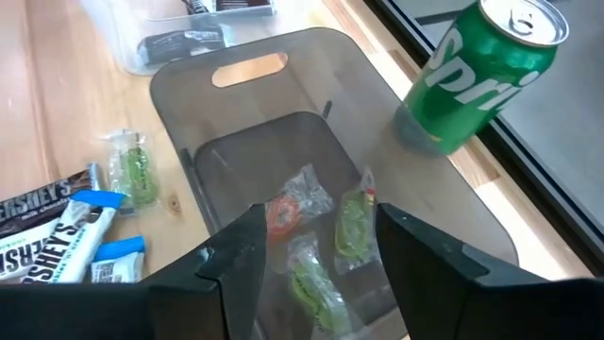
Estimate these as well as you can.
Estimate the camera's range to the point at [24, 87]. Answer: About 25.4 centimeters
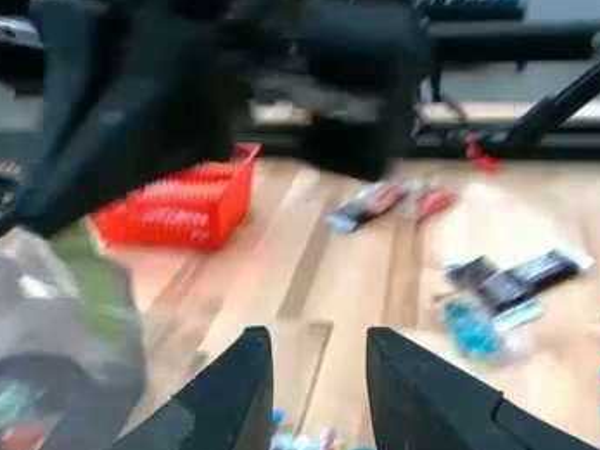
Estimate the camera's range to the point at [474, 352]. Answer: About 35.8 centimeters
